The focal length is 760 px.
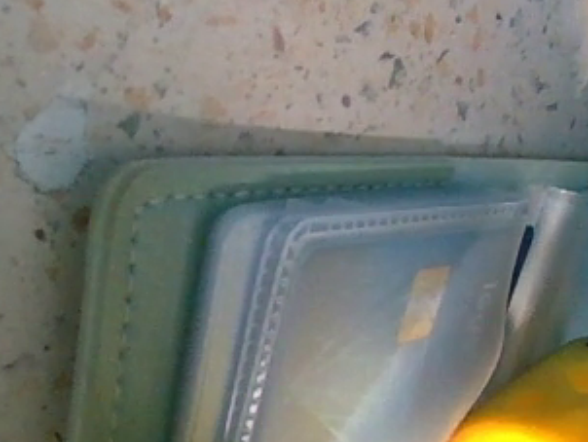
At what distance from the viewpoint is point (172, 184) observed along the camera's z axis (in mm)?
73

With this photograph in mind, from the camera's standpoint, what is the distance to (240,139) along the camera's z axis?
83mm

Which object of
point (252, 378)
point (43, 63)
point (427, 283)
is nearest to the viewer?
point (43, 63)

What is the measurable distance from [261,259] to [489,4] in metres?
0.052

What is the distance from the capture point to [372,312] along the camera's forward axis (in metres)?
0.099

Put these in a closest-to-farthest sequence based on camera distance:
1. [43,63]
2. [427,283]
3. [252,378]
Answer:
[43,63]
[252,378]
[427,283]

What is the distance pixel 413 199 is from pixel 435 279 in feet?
0.045

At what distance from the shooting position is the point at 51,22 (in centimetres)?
6.4

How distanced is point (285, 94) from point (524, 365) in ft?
0.267

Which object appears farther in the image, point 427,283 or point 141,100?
point 427,283

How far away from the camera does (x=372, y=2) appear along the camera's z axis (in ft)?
0.298

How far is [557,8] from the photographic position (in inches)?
4.72

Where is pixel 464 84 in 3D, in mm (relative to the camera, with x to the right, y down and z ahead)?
(23, -19, 109)

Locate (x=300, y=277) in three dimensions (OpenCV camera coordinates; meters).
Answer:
(0.001, 0.006, 0.087)

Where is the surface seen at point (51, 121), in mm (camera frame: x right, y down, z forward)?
(-22, -9, 67)

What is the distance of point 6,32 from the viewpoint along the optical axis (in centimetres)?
6.1

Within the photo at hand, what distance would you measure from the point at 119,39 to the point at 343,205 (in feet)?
0.112

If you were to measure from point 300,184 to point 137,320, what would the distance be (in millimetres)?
26

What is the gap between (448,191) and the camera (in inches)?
4.31

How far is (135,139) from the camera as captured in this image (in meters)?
0.074

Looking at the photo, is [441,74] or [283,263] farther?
[441,74]
